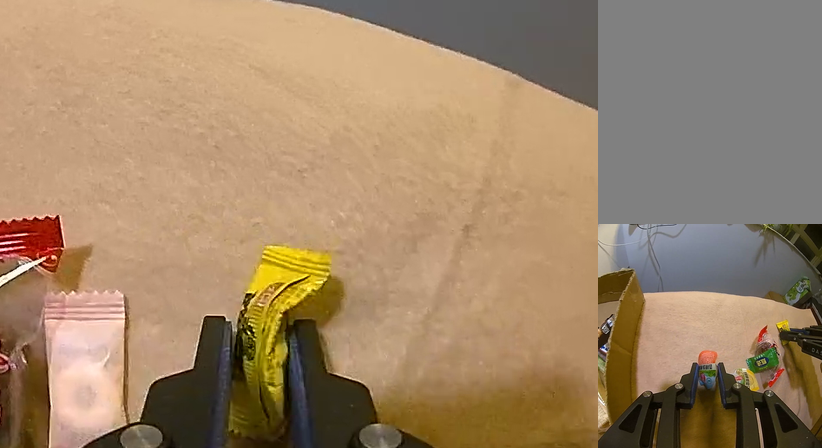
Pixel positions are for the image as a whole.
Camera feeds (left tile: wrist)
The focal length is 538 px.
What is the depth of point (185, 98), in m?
0.15
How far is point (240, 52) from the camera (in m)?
0.15
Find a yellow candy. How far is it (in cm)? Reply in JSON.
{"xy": [271, 337], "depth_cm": 10.9}
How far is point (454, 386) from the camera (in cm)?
12.3
